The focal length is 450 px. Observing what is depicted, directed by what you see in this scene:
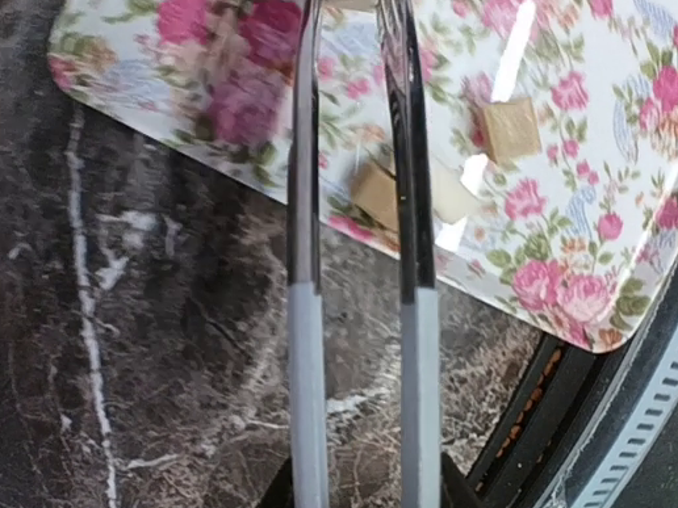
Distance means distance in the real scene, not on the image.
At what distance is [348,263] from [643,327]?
0.540 ft

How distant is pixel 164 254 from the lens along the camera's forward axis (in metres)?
0.184

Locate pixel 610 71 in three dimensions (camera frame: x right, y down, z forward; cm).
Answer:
(12.3, -8.3, 16.8)

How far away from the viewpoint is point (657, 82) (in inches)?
6.68

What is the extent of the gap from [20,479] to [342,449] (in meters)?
0.211

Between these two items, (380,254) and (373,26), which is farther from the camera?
(380,254)

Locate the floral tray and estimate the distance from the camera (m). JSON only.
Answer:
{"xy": [632, 116], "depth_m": 0.174}

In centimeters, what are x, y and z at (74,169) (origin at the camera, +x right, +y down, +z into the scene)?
(-11.7, -3.6, 17.2)

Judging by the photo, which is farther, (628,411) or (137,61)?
(628,411)

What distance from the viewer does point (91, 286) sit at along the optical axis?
18.6 cm

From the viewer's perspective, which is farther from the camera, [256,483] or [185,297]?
[256,483]

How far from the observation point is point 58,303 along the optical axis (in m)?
0.187

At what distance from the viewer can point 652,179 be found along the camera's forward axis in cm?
18.2

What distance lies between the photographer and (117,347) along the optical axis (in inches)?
7.64

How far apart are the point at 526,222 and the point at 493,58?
0.235ft

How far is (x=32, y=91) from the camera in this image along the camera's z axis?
0.531 feet

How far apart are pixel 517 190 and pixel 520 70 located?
5.2 centimetres

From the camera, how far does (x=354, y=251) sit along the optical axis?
188 mm
